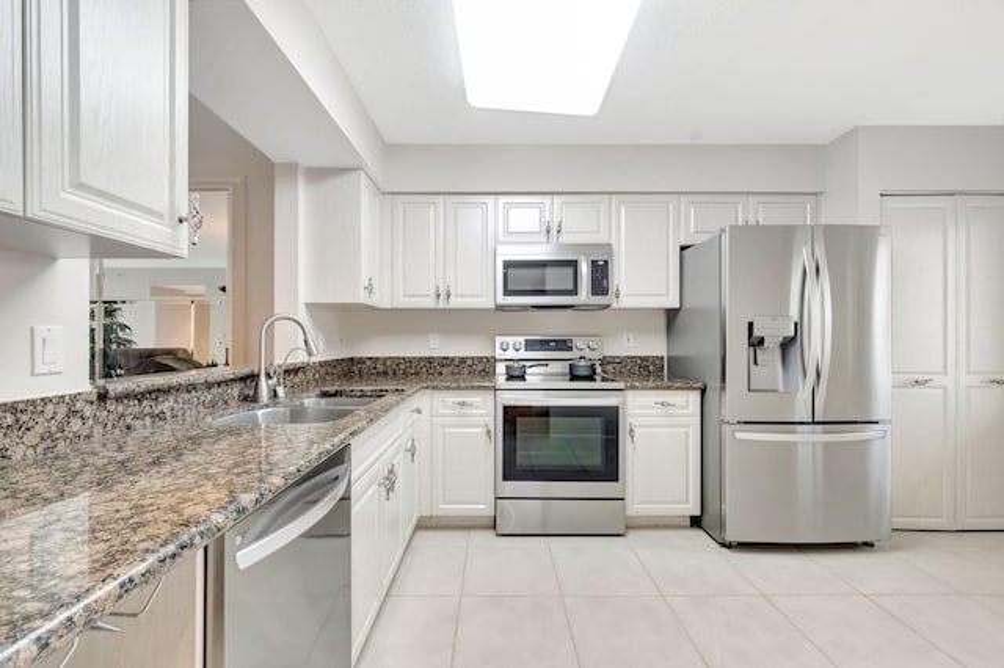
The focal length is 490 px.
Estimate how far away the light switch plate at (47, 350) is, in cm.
118.6
